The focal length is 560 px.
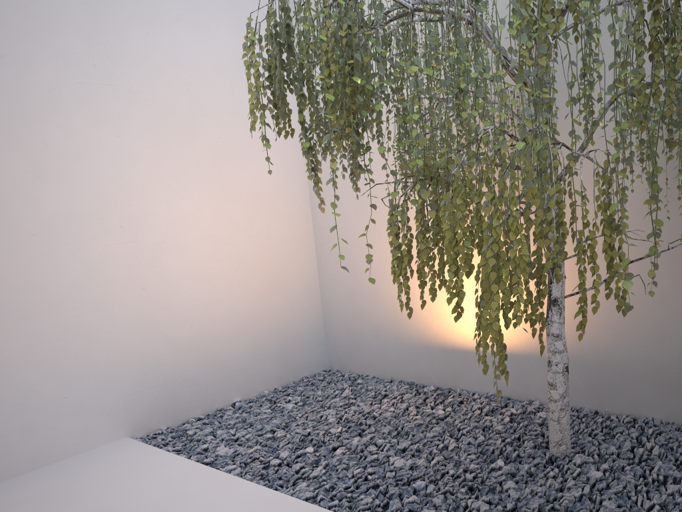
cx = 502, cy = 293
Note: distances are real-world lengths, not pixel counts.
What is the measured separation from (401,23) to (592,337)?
1.87m

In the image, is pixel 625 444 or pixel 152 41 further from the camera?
pixel 152 41

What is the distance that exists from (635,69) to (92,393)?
3282 millimetres

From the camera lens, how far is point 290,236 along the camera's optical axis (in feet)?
13.6

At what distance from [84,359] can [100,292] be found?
1.23 feet

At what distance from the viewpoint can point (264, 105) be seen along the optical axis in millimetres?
1904

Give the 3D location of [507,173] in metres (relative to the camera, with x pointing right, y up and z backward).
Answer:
(0.02, 0.34, -1.57)

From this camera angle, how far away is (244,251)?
3.86 meters

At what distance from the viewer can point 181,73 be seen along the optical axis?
345 centimetres

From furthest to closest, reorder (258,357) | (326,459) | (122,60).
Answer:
(258,357)
(122,60)
(326,459)

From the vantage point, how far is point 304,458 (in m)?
2.89

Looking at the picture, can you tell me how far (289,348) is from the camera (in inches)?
165

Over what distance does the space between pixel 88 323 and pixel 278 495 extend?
1.63 metres

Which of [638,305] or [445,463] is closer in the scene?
[445,463]

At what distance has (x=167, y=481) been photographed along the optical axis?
106 inches

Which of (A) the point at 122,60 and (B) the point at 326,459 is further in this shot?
(A) the point at 122,60

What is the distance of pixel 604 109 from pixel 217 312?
2884 millimetres

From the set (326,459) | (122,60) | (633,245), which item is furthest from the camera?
(122,60)

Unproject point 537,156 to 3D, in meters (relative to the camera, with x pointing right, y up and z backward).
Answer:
(0.10, 0.38, -1.53)

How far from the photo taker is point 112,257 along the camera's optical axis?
318cm

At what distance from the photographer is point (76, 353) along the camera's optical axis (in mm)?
3057

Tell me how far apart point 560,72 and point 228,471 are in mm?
2652

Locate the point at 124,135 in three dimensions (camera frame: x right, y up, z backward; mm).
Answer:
(-2161, 909, -3205)
